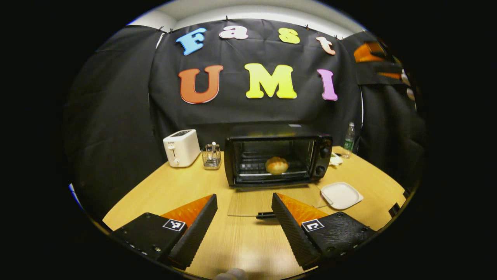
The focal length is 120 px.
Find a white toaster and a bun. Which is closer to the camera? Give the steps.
White toaster: at (181, 147), depth ≈ 48.4 cm
Bun: at (277, 164), depth ≈ 37.1 cm
Depths: 37.1 < 48.4
Answer: bun
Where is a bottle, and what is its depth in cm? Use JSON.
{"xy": [351, 131], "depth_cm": 45.7}
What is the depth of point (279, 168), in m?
0.366
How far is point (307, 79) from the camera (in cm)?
67.8
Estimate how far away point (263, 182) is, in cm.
37.1
